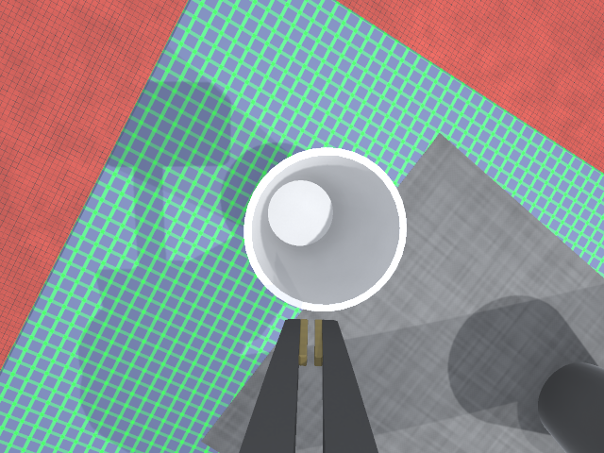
The real-world distance between the cup @ 325,229 and the point at 275,73 is approximately 4 inches.
The additional distance from the camera to the point at 249,40, beyond the point at 397,245, is 3 inches.
Depth comparison of the point at 275,73 and the point at 425,403: the farther is the point at 425,403.
From the lens, the cup @ 325,229 is about 10 inches away.
A straight line from the point at 425,403 to the point at 577,427 would be 4 inches long.
Looking through the camera, the point at 75,387 is about 10 inches away.
The point at 577,427 has a depth from the camera of 10 inches.
